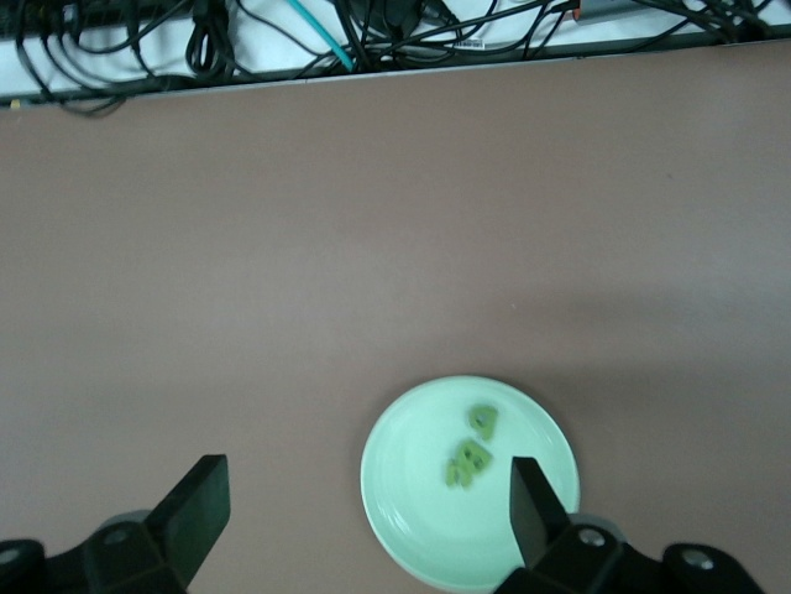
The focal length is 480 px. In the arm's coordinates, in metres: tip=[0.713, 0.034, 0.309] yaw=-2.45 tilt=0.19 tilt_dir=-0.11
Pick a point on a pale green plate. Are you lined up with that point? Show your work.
Pale green plate: pixel (449, 535)
Spot straight below the gripper: (430, 382)
Gap right in the picture ~ 0.014 m
Gap up in the picture ~ -0.152 m
Picture right, in the arm's axes = (cos(yaw), sin(yaw)) = (cos(-2.45), sin(-2.45)) = (-0.770, -0.638)
Picture up, in the arm's axes = (-sin(yaw), cos(yaw)) = (0.638, -0.770)
Move = gap right * picture right + gap up * picture up = 0.014 * (-0.770, -0.638) + (-0.152) * (0.638, -0.770) = (-0.108, 0.108) m
New position = tip + move = (0.713, 0.034) + (-0.108, 0.108) = (0.605, 0.142) m
Length of the move = sqrt((-0.108)**2 + 0.108**2) = 0.153 m
Lined up (within 0.02 m)? 0.153 >= 0.02, so no
